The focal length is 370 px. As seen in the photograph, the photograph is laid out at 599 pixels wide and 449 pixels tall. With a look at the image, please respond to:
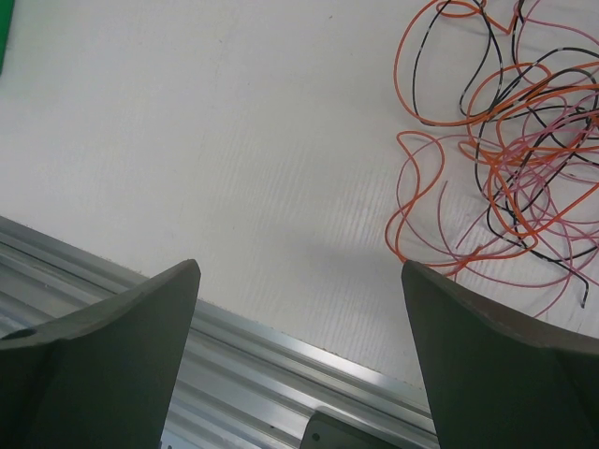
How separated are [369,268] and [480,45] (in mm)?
184

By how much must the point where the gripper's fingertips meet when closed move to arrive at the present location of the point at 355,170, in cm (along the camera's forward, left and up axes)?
(14.1, -4.3, 6.0)

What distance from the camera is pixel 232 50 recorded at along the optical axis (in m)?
0.324

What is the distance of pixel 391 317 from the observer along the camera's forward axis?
0.287m

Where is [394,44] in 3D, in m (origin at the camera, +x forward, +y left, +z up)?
(0.283, -0.071, 0.139)

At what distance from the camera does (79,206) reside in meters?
0.369

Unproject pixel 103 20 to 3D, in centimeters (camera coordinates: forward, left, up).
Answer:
(36.4, 20.1, 20.4)

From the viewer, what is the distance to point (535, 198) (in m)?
0.252

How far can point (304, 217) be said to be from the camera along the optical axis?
12.00 inches

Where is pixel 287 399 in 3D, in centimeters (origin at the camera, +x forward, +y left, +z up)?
(31.2, 1.3, -15.2)

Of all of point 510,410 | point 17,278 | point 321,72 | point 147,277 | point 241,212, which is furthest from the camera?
point 17,278

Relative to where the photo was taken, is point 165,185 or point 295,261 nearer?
point 295,261

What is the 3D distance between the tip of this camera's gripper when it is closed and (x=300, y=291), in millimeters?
166

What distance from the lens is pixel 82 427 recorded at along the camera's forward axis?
0.244 feet

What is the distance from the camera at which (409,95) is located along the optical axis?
278mm

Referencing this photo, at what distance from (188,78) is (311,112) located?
0.126 meters

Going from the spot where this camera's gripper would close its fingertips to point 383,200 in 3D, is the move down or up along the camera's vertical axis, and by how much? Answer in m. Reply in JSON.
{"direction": "up", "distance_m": 0.036}

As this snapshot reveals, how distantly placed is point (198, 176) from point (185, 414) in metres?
0.221

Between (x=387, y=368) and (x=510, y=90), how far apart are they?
22.5 centimetres

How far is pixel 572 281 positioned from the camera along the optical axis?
0.812ft

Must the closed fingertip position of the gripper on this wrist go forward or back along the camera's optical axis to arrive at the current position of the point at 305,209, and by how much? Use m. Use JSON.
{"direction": "forward", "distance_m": 0.154}

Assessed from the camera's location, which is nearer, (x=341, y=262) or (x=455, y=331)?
(x=455, y=331)

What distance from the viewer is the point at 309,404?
30.4 cm

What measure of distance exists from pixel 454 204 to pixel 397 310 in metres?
0.092

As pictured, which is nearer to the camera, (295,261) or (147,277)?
(295,261)

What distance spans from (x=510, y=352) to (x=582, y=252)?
0.745 feet

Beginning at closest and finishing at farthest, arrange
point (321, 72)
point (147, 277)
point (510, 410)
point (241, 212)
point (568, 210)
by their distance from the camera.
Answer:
1. point (510, 410)
2. point (568, 210)
3. point (321, 72)
4. point (241, 212)
5. point (147, 277)
